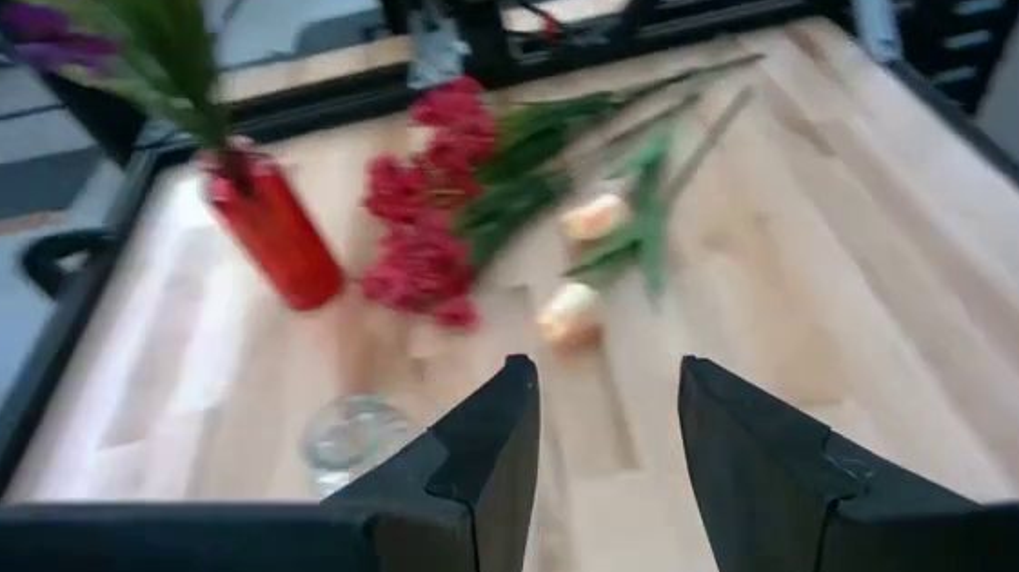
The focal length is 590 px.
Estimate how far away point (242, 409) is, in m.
0.399
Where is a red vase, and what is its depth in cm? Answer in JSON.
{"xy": [255, 202], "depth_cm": 39.1}
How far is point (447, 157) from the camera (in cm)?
48.8
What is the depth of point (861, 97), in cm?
52.0
